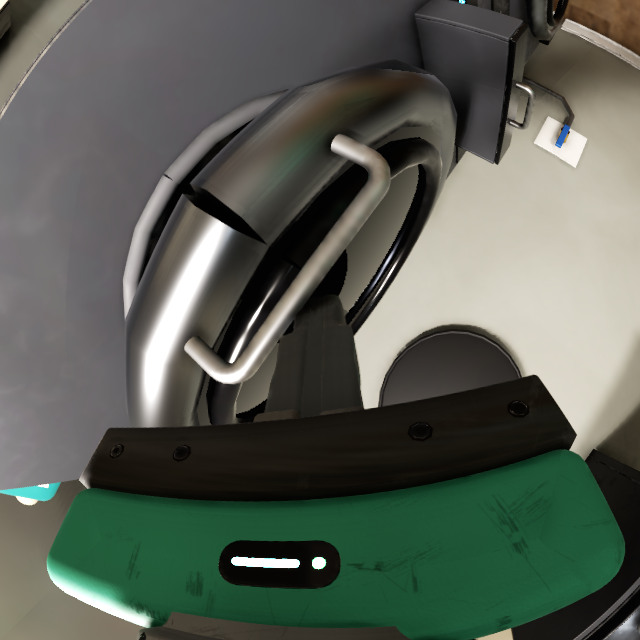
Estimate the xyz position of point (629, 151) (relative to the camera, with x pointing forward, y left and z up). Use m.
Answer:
(0.559, -0.939, 0.511)

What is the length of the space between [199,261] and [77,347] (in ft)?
0.639

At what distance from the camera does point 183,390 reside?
172mm

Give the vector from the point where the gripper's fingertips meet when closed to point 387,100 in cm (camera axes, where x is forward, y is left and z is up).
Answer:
(0.1, -3.8, 12.4)

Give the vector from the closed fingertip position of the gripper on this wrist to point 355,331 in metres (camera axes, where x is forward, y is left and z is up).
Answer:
(0.400, -0.060, -0.022)

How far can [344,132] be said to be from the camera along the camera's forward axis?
143mm

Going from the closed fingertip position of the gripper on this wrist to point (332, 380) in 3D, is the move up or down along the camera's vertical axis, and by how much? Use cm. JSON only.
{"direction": "down", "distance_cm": 2.0}

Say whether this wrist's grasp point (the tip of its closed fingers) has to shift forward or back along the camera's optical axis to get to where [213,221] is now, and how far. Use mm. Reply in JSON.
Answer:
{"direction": "back", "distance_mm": 22}

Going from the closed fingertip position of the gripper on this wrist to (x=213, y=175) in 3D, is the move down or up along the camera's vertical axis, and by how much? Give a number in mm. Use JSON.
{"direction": "up", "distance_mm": 63}

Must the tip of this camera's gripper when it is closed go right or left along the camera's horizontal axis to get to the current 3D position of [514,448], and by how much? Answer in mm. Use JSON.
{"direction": "right", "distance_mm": 33}

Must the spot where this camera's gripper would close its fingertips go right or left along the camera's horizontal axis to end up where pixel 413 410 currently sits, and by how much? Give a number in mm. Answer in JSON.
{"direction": "right", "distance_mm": 18}

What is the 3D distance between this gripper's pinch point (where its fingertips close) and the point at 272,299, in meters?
0.047

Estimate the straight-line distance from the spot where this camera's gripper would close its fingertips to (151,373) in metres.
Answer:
0.096

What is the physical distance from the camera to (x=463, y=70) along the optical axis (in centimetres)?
30.5

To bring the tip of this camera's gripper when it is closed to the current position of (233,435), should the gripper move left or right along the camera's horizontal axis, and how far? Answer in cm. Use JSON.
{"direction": "left", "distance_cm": 2.0}

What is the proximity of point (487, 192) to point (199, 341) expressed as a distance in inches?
32.62

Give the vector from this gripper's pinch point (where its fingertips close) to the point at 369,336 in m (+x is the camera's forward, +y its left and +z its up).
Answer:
(0.622, -0.118, -0.042)

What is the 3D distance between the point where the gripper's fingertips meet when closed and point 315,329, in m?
0.031

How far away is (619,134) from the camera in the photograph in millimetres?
573

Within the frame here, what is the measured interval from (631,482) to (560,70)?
1235mm
